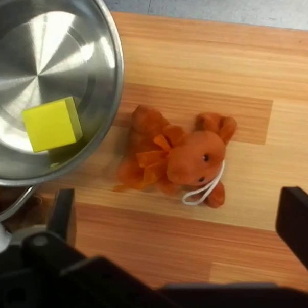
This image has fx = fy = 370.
By my estimate, the orange-brown plushy seen at x=189, y=156 is 25 cm from the camera.
By my estimate, the spot at pixel x=191, y=304 is 9 cm from the camera.
By my estimate, the spot at pixel x=201, y=251 is 29 cm from the camera.
By my estimate, the spot at pixel x=4, y=85 is 27 cm from the camera.
By my estimate, the spot at pixel x=51, y=227 is 12 cm from the camera.
By my estimate, the spot at pixel x=165, y=98 is 27 cm from the camera.
The spot at pixel x=59, y=5 has a depth from the camera of 24 cm.
